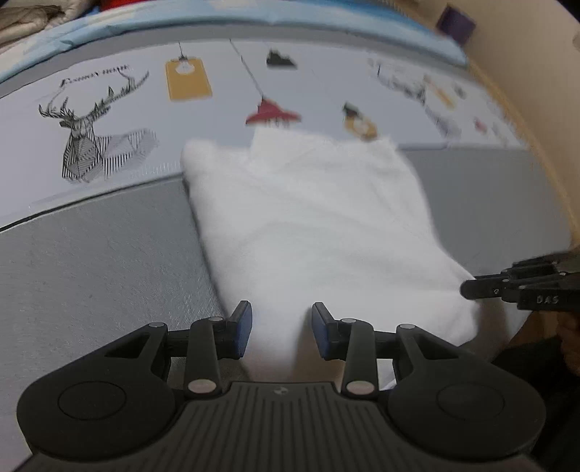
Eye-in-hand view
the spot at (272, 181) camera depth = 23.2 centimeters
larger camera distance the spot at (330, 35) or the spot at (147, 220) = the spot at (330, 35)
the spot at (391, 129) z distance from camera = 39.3 centimeters
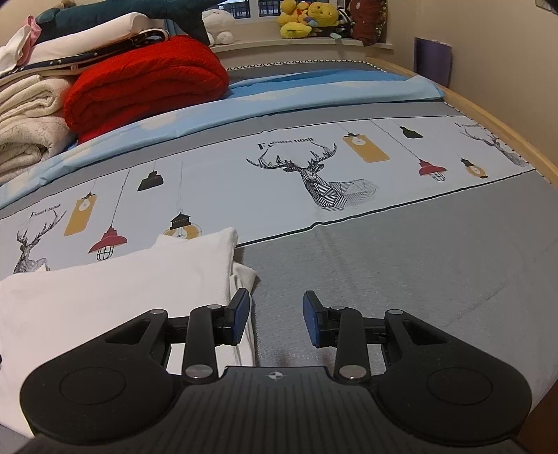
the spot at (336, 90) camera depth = 71.7 centimeters
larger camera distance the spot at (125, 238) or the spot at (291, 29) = the spot at (291, 29)
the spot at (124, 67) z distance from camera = 56.7 centimeters
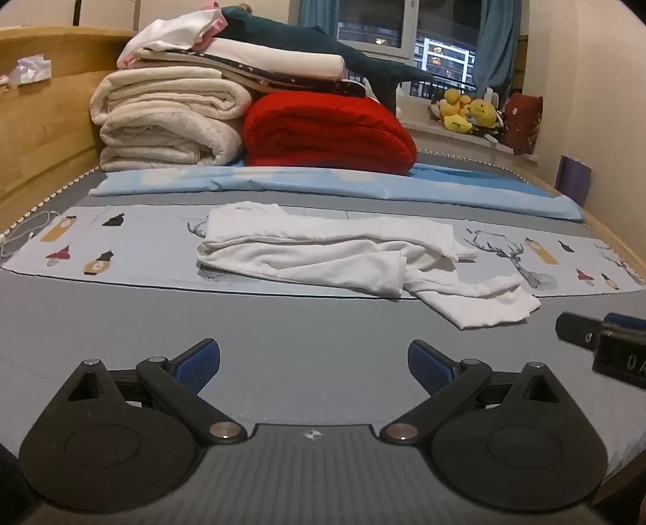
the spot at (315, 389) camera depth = 31.0 centimeters
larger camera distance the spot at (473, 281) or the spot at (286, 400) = the spot at (473, 281)
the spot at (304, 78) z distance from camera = 87.1 centimeters
